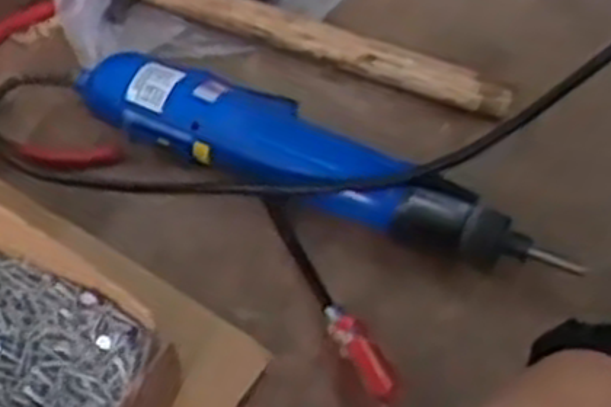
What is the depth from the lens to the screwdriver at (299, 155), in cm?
57.8
